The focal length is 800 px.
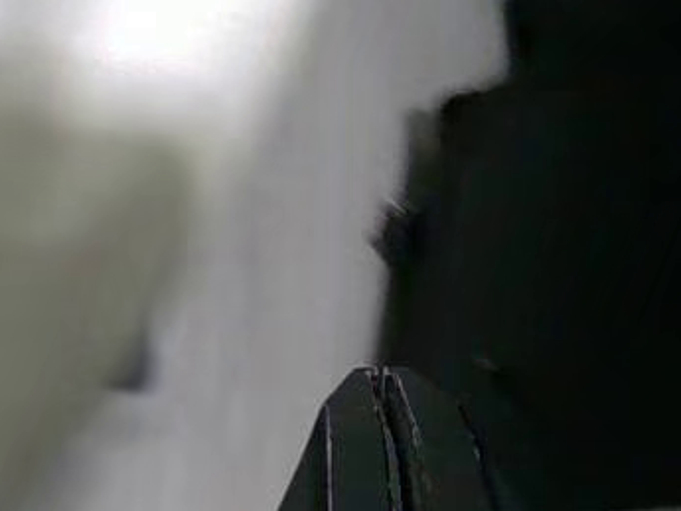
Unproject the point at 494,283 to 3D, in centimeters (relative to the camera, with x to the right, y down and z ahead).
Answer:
(15.7, 2.9, 82.5)

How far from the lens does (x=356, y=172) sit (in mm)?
825

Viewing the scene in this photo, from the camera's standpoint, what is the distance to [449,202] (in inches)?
35.10

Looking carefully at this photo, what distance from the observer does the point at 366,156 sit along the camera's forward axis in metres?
0.838

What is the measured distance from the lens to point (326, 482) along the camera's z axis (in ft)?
0.267

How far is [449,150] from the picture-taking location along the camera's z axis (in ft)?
3.042

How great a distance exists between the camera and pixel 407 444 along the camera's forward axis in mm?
85

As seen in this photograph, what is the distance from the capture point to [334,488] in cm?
8.0

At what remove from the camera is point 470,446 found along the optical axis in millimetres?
85

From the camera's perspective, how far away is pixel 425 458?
0.270 feet
